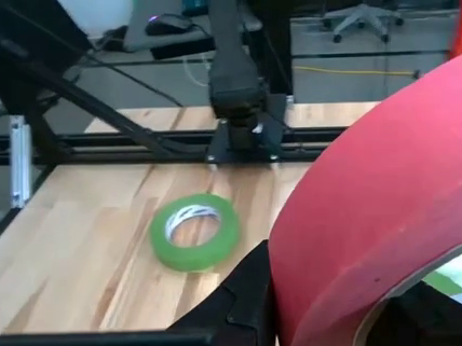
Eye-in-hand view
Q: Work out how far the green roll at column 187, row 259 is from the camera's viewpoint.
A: 45.4 cm
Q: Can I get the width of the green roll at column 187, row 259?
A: 12.0 cm
